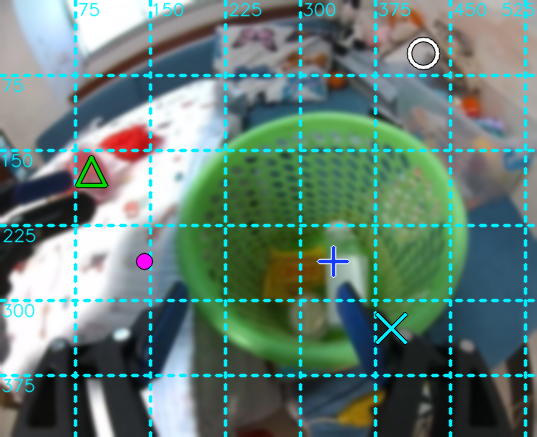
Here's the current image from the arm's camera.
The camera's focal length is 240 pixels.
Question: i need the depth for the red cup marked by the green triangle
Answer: 282 mm

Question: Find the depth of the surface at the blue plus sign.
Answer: 344 mm

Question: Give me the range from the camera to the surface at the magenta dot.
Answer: 204 mm

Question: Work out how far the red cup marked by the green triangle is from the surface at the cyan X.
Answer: 385 mm

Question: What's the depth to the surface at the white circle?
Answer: 539 mm

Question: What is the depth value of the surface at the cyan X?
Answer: 75 mm

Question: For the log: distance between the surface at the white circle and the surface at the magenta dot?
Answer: 935 mm

